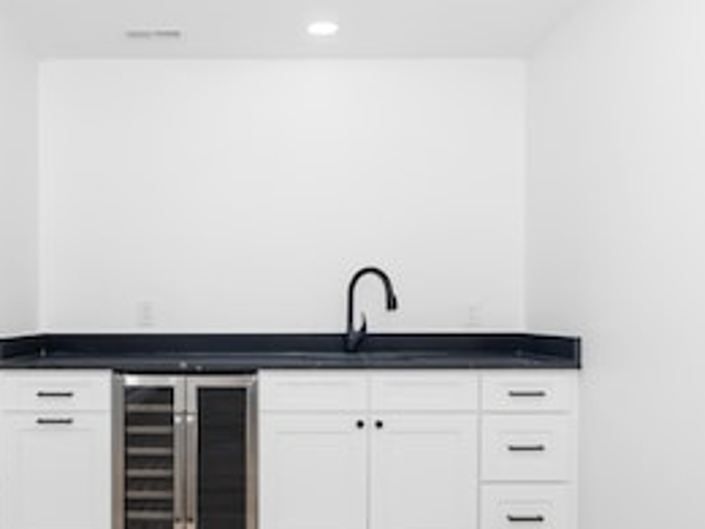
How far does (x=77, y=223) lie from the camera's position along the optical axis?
168 inches

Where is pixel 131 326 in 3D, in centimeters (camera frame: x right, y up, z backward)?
(-115, -33, -426)

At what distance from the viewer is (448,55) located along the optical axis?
4.49 metres

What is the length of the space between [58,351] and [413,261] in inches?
74.7

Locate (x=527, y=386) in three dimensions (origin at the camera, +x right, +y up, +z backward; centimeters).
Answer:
(76, -55, -383)

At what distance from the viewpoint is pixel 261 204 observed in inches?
173

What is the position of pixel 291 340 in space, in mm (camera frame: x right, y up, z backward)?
(-328, -400, -4341)

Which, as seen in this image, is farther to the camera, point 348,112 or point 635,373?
point 348,112

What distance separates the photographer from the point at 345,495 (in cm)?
369

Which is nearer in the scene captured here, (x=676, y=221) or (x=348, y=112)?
(x=676, y=221)

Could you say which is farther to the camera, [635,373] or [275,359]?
[275,359]

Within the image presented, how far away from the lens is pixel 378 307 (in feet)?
14.6

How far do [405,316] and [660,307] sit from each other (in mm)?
1630

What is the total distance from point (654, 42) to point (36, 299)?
298 centimetres

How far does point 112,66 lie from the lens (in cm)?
434

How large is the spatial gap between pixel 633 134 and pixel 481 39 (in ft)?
4.00

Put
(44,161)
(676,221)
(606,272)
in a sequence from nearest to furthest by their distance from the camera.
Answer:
(676,221), (606,272), (44,161)

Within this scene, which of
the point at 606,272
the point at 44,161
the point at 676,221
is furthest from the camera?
the point at 44,161

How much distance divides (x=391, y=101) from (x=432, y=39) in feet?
1.38

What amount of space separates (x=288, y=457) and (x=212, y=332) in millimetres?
932

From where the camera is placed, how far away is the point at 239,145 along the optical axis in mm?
4402

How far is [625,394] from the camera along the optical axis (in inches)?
131

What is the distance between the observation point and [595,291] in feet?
11.9
